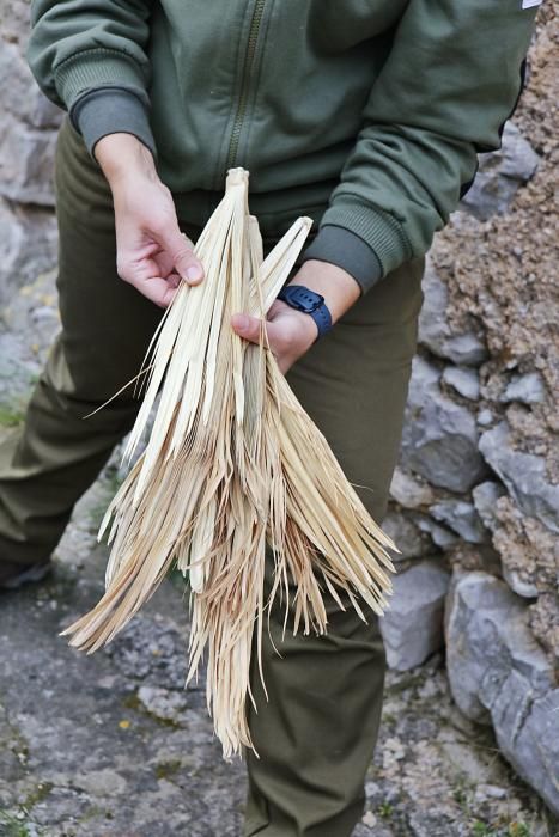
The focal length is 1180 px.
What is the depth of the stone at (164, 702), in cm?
228.9
